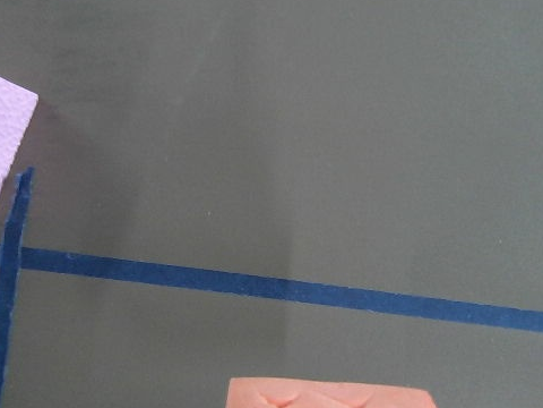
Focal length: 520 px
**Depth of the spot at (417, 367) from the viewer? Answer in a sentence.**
The distance from the camera to the spot at (417, 367) is 0.245 m.

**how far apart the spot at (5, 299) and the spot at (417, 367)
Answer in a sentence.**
In the real scene, the spot at (5, 299) and the spot at (417, 367) are separated by 0.192 m, point to point.

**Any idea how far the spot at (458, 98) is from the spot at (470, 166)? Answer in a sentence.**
The distance of the spot at (458, 98) from the spot at (470, 166) is about 0.033 m.

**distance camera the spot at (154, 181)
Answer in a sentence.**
The spot at (154, 181) appears at a camera distance of 0.245 m.

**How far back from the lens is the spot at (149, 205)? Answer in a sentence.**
The distance between the lens and the spot at (149, 205) is 0.245 m.

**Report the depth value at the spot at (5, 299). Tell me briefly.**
The scene depth at the spot at (5, 299) is 0.244 m.

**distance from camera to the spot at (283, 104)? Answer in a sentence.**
The spot at (283, 104) appears at a camera distance of 0.245 m.

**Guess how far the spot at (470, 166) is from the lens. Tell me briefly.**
The spot at (470, 166) sits 0.245 m from the camera.

